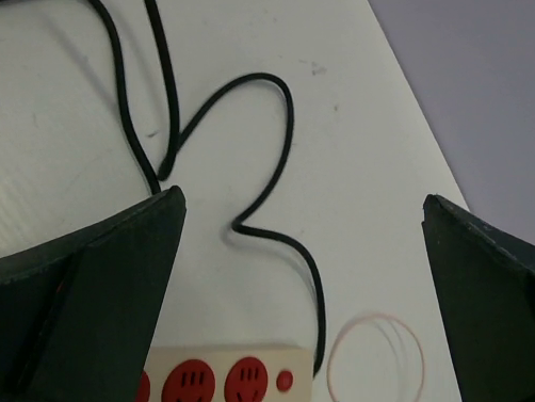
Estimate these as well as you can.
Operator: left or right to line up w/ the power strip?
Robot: Left
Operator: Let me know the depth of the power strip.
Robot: Approximately 27.7 cm
